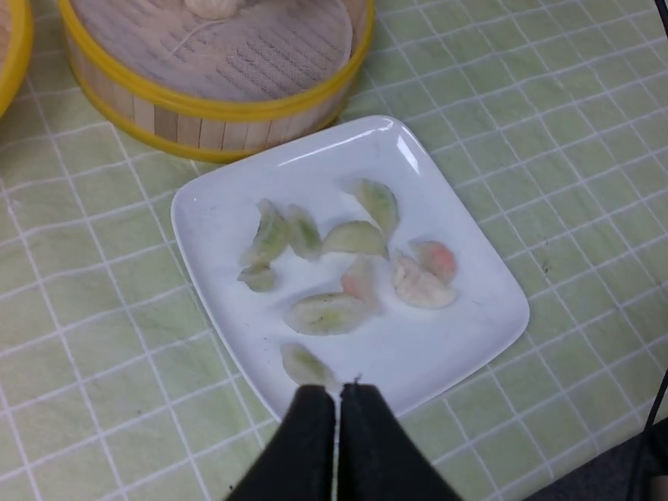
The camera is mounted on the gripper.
The surface at 602,146 lies at roughly 67.7 cm from the camera.
The distance from the camera to the surface at 376,147 minus the distance to the surface at 203,414 comes out to 12.4 cm.
The range from the camera to the surface at 662,216 is 65.5 cm.
From the lens, the surface at 220,286 is about 51.3 cm away.
The distance from the camera to the surface at 263,217 comes out to 53.5 cm.
The z-distance from the camera to the surface at 560,406 is 54.4 cm.
Measured in 3D, the distance from the surface at 203,414 to the surface at 560,406 is 28.0 cm.
